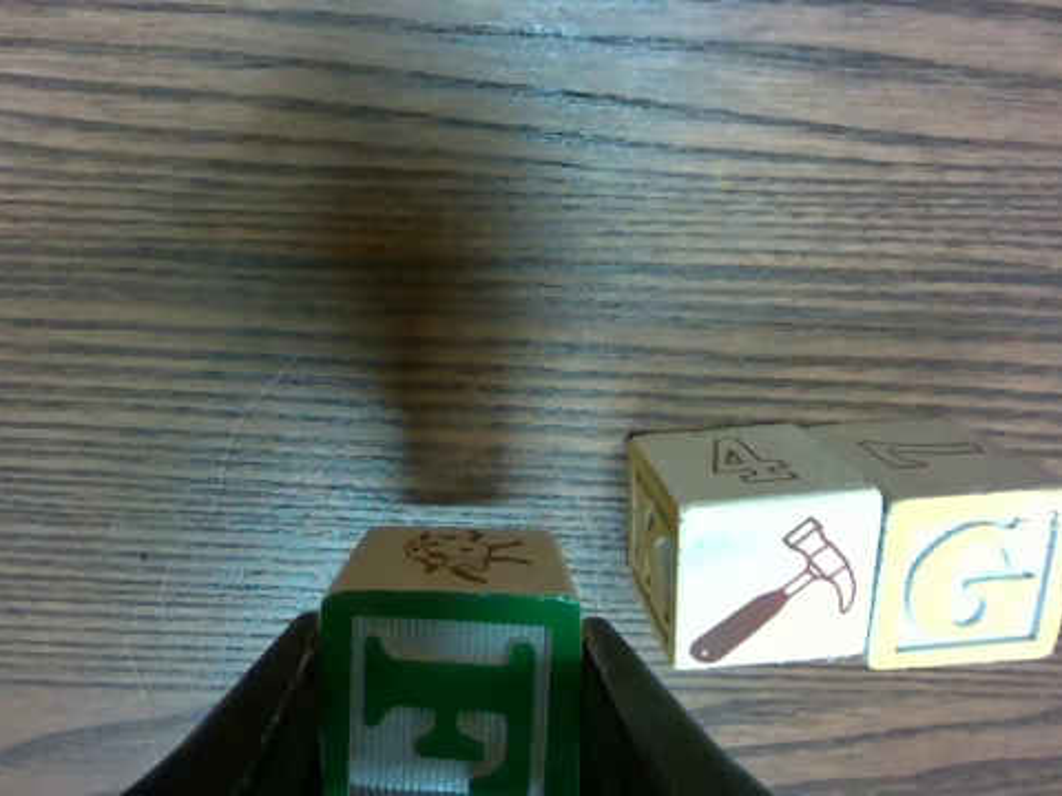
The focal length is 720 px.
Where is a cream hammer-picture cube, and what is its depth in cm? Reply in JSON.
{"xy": [755, 580], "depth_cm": 10.6}
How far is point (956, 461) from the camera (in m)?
0.114
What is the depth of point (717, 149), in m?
0.117
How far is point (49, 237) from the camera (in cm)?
11.9
